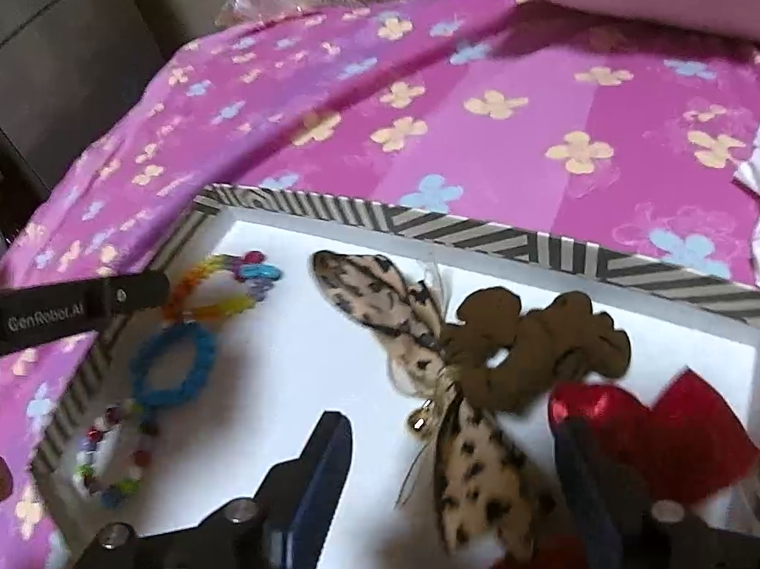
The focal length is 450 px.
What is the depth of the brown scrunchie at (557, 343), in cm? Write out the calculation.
Actual size ≈ 5.8 cm
Opposite edges: (457, 367), (607, 312)
Size in the image = √((607 − 457)² + (367 − 312)²) = 160 px
Distance = focal length × actual size ÷ size in the image = 450 × 5.8 ÷ 160 = 16.3 cm
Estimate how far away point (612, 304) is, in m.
0.19
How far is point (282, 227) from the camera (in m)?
0.27
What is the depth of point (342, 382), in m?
0.20
